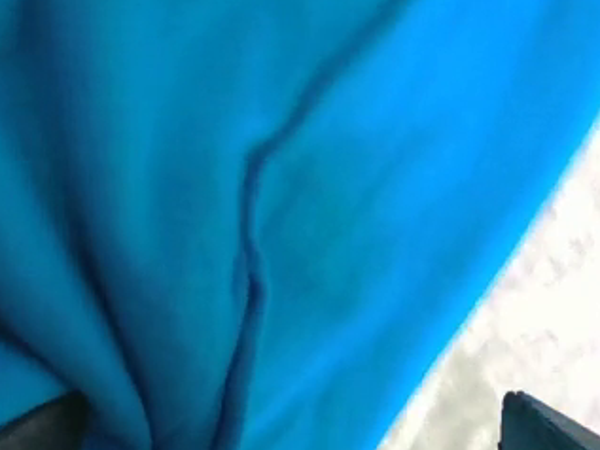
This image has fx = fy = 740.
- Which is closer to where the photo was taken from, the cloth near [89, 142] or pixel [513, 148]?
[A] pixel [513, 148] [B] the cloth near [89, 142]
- B
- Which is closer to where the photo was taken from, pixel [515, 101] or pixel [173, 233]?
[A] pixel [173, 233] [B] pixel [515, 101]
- A
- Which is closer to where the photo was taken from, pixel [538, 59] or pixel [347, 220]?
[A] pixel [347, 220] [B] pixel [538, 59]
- A
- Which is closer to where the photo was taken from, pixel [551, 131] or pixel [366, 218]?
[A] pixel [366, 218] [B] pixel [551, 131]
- A
